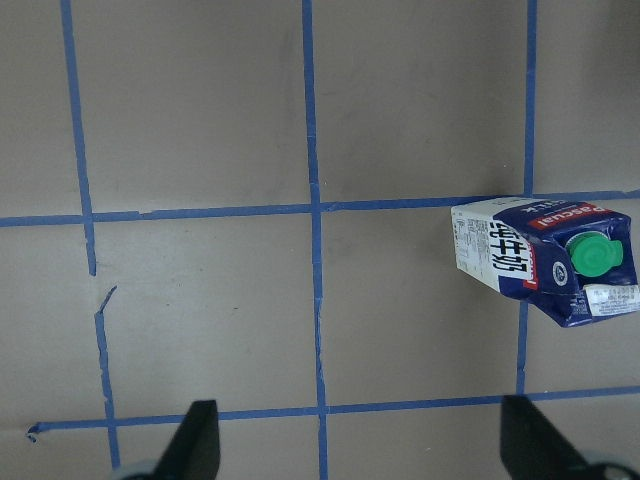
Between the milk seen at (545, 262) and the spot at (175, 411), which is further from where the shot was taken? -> The spot at (175, 411) is deeper.
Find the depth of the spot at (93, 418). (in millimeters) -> 536 millimeters, roughly.
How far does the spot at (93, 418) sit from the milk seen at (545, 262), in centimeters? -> About 51.2 centimeters.
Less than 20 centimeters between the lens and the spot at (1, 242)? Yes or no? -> no
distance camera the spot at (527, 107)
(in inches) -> Somewhere near 19.8 inches.
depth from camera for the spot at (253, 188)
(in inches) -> Approximately 19.8 inches.
